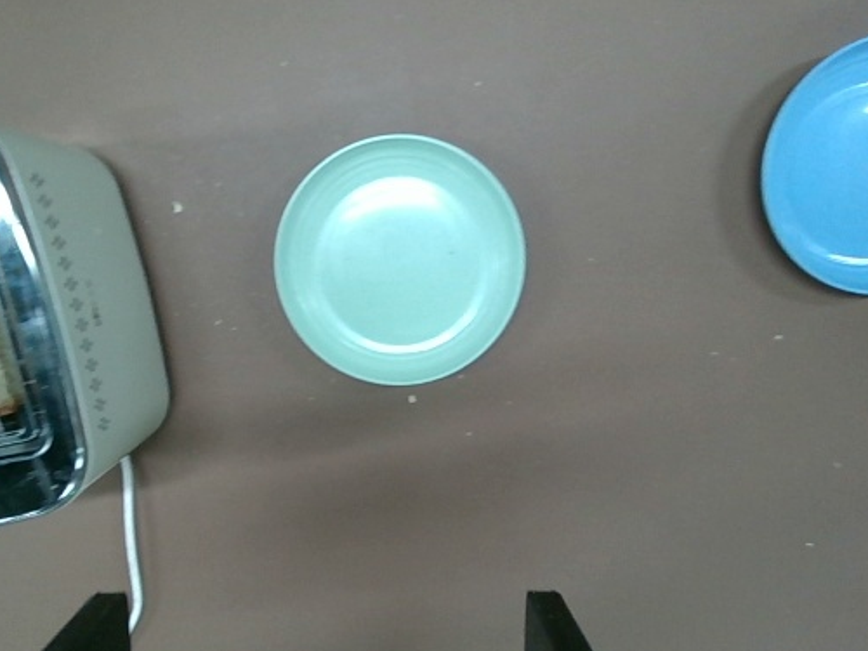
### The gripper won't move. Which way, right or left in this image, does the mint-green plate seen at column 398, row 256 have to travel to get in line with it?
left

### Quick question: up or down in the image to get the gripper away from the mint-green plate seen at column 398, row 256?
down

